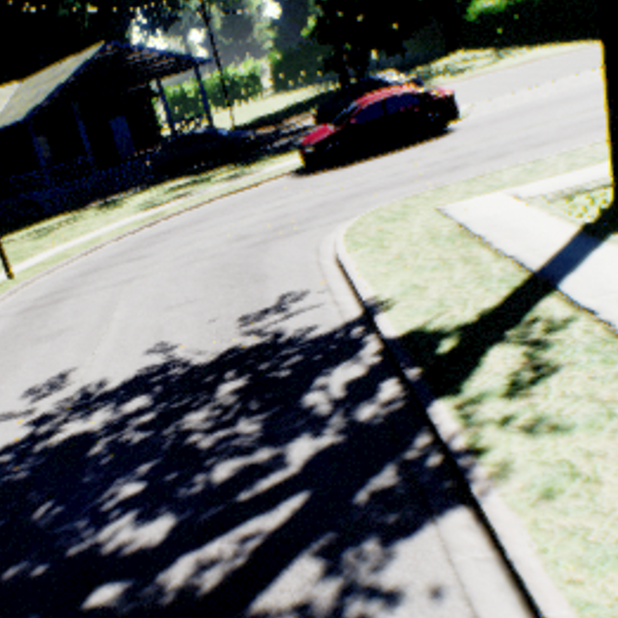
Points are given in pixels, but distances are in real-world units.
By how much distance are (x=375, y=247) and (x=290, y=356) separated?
4325 mm

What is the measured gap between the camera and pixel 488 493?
627cm

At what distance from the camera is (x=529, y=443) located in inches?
270

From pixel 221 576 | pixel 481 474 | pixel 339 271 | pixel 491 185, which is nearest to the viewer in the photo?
pixel 221 576

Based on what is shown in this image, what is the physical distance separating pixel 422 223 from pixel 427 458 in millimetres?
8170

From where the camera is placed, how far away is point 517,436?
700 centimetres

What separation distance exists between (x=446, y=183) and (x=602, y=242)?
6512 mm

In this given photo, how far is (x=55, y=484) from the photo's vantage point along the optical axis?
26.6 feet

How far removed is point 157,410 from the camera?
9477mm

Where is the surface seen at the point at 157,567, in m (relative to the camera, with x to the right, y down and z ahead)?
(-1.31, 2.22, 6.29)

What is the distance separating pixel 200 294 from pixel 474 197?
221 inches

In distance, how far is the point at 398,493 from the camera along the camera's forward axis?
6.71m

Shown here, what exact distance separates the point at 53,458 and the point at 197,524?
9.46 ft

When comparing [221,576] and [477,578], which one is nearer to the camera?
[477,578]

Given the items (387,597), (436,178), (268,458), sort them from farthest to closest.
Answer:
(436,178), (268,458), (387,597)

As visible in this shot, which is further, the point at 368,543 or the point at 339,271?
the point at 339,271

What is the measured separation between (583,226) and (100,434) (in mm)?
7709

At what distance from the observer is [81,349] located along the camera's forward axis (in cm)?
1277

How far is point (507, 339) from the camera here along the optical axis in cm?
898

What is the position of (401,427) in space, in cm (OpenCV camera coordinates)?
(85, 119, 782)

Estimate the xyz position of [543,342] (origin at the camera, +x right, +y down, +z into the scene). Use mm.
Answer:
(2381, 379, 8721)

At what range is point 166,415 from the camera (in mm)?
9271

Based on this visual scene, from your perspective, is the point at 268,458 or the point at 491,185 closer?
the point at 268,458
